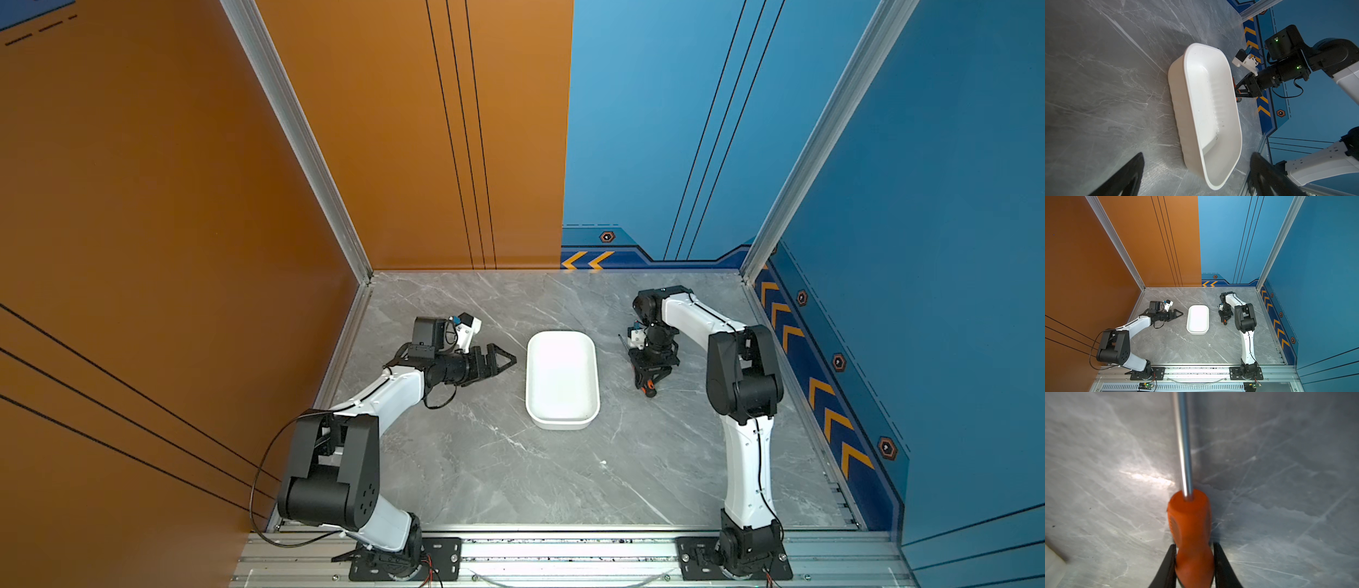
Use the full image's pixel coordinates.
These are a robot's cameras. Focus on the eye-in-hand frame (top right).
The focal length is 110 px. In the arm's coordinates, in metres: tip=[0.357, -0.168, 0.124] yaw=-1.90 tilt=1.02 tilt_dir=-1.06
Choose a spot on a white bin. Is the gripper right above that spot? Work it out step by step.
White bin: pixel (1176, 101)
Going straight down, the gripper lands at: (1143, 143)
Offset right in the picture ≈ 0.041 m
Offset up in the picture ≈ 0.064 m
Picture right, in the arm's axes = (cos(yaw), sin(yaw)) = (cos(-1.90), sin(-1.90)) = (-0.323, -0.946)
Picture up, in the arm's axes = (-sin(yaw), cos(yaw)) = (0.946, -0.323)
Move = offset right · picture right + offset up · picture up = 0.041 · (-0.323, -0.946) + 0.064 · (0.946, -0.323) = (0.047, -0.059) m
Goal = tip + move = (0.357, -0.168) + (0.047, -0.059) = (0.404, -0.227) m
Length of the move = √(0.047² + (-0.059)²) = 0.075 m
Lined up (within 0.02 m)? 0.075 ≥ 0.02, so no
